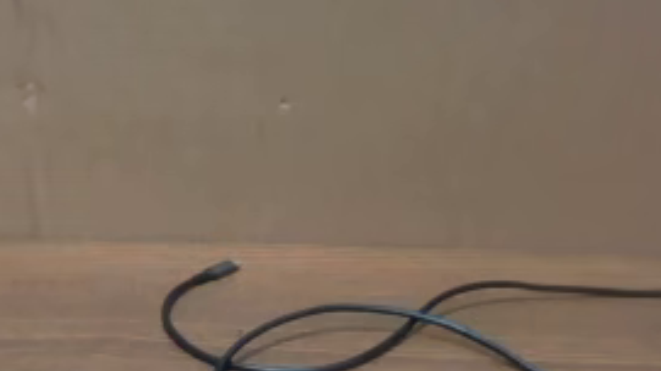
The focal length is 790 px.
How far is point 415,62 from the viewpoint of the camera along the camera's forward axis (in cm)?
60.2

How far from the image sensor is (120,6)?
1.882 feet

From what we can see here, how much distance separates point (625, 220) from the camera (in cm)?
65.3

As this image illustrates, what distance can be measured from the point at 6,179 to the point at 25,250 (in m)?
0.058

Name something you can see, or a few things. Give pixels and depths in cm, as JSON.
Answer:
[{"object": "brown cardboard wall", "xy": [196, 40], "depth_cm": 58.5}]

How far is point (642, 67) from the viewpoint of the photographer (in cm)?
61.5

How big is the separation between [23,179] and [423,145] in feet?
1.024

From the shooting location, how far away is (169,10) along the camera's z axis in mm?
578

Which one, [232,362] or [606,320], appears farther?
[606,320]

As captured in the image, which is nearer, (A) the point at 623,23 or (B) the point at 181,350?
(B) the point at 181,350

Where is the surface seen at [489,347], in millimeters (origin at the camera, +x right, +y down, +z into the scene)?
(97, 102, 498)

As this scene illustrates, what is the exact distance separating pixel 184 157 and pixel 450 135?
0.665 ft

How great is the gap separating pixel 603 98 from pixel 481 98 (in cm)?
8.9

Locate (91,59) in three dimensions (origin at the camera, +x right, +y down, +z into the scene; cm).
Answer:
(-17.8, -9.2, 58.3)

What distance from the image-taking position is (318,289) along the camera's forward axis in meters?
0.562

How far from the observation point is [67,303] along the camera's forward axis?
1.707ft

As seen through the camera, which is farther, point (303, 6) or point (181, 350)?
point (303, 6)

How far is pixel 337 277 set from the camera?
0.582 m
